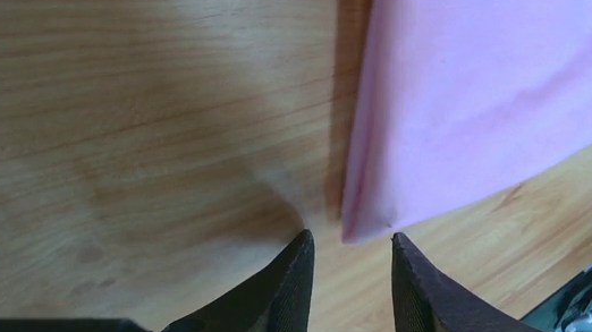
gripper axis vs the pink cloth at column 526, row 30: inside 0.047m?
nope
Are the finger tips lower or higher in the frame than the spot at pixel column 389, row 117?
lower
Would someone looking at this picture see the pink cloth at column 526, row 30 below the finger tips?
nope
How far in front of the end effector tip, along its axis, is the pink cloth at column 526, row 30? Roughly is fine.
2in
